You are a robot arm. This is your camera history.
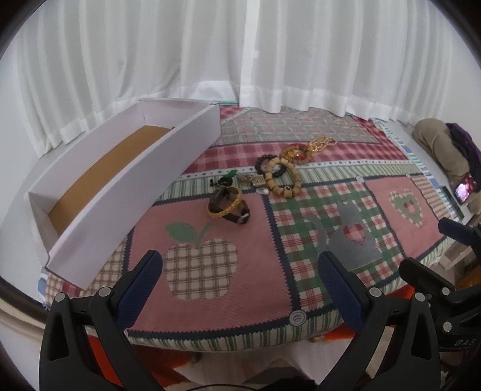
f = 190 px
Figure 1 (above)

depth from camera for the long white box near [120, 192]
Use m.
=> about 0.24 meters
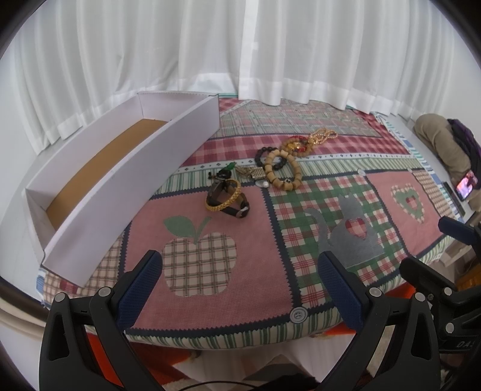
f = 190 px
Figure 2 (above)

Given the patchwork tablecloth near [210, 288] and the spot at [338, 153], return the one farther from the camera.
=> the spot at [338, 153]
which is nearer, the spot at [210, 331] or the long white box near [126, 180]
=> the spot at [210, 331]
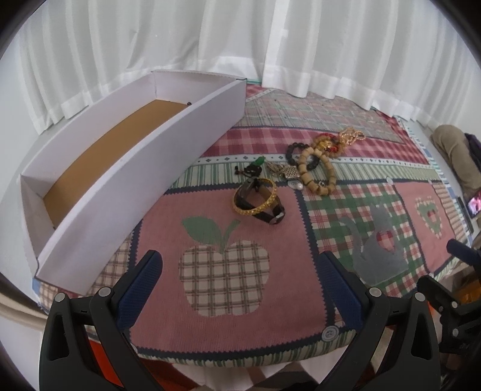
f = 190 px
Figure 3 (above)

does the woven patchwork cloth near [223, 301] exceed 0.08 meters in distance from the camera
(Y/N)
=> Y
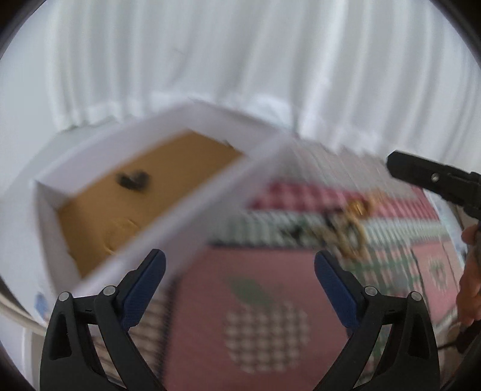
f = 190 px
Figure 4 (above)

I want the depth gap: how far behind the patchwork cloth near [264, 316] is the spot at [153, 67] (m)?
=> about 0.26 meters
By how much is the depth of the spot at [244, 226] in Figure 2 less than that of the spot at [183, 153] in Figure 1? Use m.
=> 0.08 meters
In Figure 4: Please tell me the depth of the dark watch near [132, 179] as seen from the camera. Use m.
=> about 0.29 meters
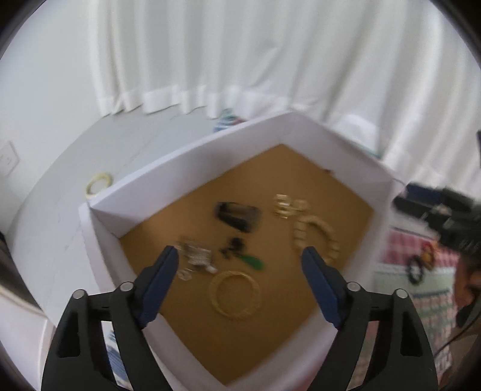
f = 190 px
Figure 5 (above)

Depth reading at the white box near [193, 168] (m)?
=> about 0.30 meters
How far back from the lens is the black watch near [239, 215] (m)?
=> about 0.27 meters
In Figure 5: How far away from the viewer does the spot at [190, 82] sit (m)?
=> about 0.48 meters
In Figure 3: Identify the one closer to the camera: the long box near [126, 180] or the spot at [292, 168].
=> the long box near [126, 180]
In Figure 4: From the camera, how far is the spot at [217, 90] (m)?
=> about 0.52 meters
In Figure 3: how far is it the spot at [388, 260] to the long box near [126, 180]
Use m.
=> about 0.39 meters
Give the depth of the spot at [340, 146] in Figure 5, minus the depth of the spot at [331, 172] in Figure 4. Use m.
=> -0.10 meters
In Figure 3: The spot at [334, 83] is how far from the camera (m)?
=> about 0.48 meters
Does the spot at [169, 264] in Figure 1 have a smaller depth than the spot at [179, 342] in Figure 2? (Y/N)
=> N
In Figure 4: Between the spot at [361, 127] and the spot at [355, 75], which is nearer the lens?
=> the spot at [355, 75]
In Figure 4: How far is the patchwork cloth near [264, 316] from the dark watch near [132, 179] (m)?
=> about 0.30 meters
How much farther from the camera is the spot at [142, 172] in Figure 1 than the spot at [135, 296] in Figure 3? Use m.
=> 0.20 meters
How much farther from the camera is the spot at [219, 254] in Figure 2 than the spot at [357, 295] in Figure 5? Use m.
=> 0.19 meters
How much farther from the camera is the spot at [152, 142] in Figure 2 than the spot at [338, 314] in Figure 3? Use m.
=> 0.10 meters
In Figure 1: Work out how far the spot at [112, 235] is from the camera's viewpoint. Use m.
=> about 0.24 meters
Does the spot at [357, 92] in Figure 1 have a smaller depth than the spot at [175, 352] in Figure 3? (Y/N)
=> N
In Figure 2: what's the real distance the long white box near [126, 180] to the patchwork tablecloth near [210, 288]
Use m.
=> about 0.20 meters
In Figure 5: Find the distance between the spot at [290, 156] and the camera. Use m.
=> about 0.42 meters
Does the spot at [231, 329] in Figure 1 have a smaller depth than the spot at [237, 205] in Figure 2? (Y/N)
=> Y
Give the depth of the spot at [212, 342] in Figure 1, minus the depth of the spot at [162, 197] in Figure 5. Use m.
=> -0.11 meters
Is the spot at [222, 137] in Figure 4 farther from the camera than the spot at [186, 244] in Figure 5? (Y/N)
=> Y
